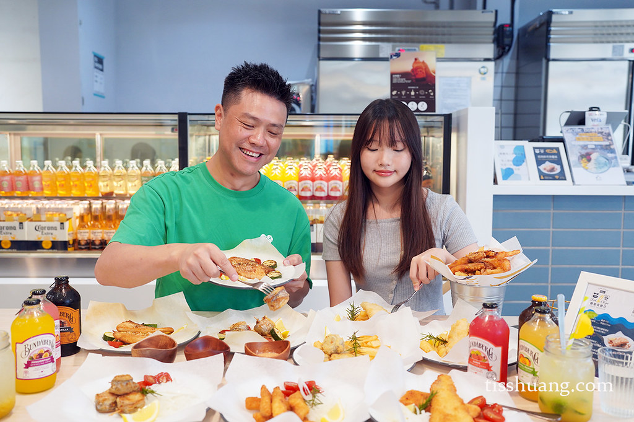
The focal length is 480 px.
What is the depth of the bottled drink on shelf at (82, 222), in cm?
319.5
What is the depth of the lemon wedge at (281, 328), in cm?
160.9
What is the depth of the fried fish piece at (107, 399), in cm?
107.2
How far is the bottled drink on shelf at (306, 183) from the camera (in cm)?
327.3
